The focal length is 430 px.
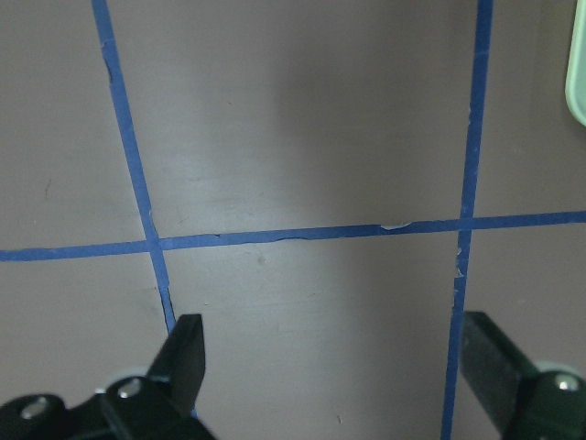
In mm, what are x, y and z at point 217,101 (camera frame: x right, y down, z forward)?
(-57, -80, 292)

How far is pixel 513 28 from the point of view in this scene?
0.899 ft

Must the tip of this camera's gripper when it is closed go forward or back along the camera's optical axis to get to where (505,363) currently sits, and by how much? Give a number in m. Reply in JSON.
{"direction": "back", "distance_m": 0.048}

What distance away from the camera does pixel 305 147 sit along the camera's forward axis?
0.997 ft

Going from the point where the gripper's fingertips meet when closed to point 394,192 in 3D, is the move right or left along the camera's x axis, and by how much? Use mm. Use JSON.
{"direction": "right", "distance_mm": 58}

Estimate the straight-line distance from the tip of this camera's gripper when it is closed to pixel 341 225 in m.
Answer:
0.172

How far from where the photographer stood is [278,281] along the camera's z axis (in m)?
0.346

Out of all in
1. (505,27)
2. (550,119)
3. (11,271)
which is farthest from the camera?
(11,271)

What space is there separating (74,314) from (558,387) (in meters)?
0.363

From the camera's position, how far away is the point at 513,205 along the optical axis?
1.052 ft

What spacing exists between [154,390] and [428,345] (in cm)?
31.4

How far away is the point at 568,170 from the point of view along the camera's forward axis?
1.016ft

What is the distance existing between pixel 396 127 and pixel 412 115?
0.044 feet

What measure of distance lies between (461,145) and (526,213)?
0.251ft

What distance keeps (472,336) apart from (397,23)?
214mm

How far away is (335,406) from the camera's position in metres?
0.396

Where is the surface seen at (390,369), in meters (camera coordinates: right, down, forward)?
(0.080, 0.134, 0.380)

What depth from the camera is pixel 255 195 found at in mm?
318

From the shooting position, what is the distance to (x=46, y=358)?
0.377m

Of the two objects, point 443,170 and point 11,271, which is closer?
point 443,170

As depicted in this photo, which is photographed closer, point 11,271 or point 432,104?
point 432,104

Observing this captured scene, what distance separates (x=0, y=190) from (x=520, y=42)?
379 mm

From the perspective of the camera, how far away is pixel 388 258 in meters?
0.337

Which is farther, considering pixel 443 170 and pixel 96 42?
pixel 443 170

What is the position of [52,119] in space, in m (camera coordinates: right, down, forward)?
(-0.172, -0.069, 0.296)

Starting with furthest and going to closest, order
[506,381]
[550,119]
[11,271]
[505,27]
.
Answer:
[11,271]
[550,119]
[505,27]
[506,381]

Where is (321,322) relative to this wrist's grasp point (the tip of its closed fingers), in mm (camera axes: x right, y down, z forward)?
(7, 48, 201)
